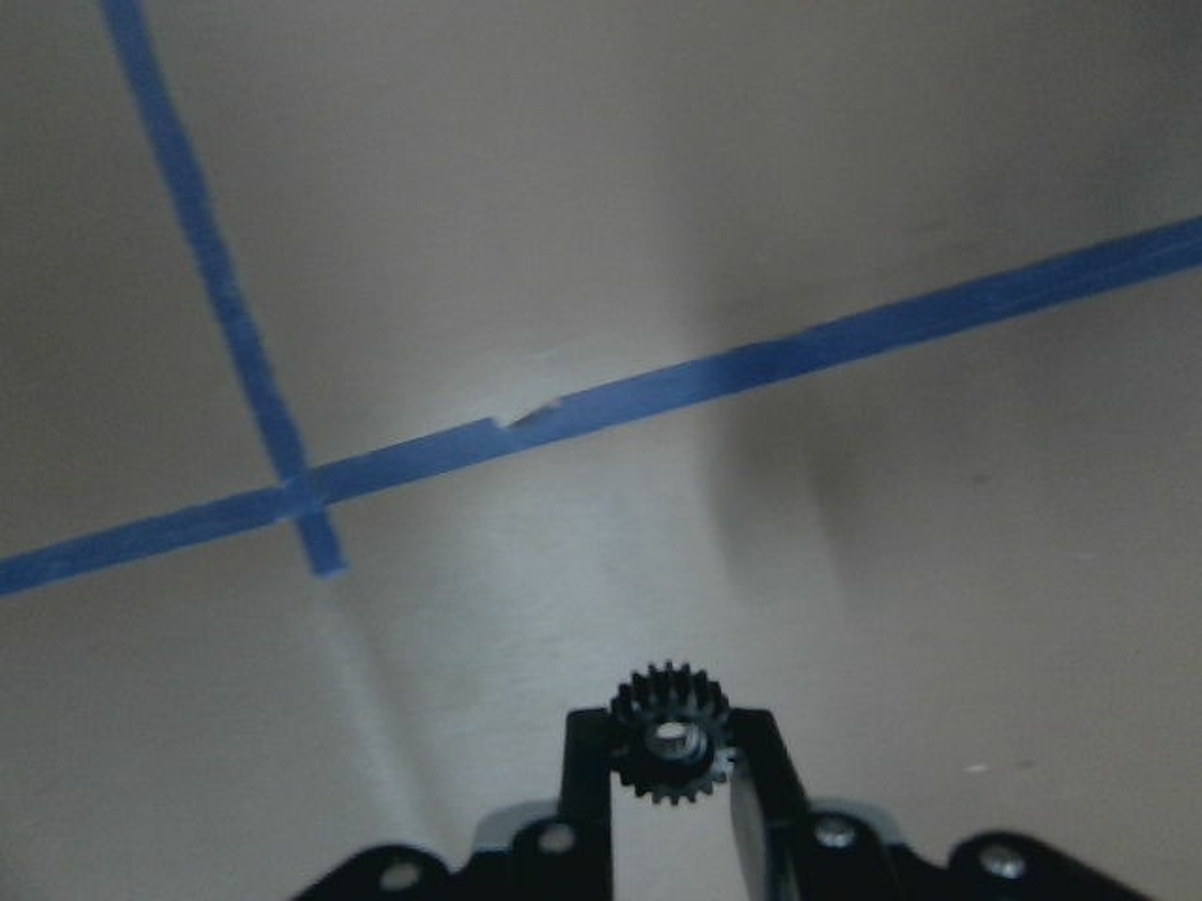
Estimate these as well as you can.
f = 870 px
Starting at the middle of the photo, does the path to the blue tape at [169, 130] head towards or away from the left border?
Towards.
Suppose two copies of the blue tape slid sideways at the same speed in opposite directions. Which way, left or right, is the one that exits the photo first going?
Left.
